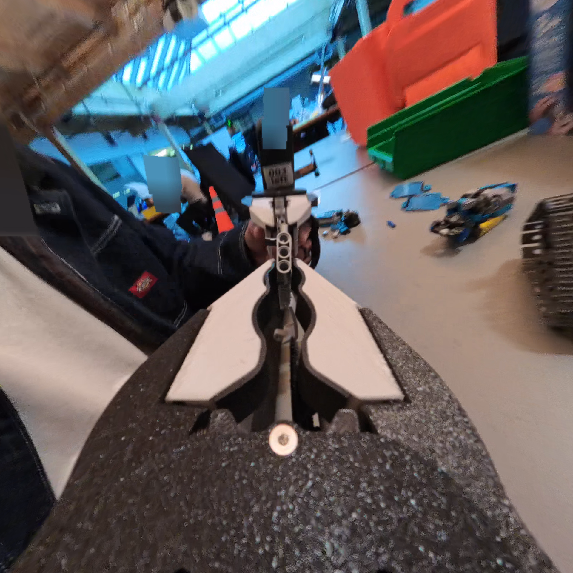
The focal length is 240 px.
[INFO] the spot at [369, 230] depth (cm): 41.7
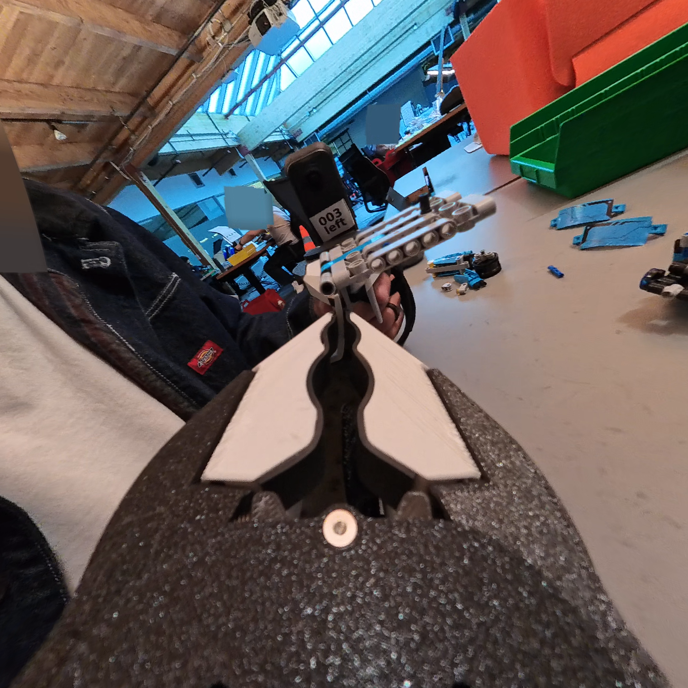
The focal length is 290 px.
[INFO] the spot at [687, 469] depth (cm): 14.1
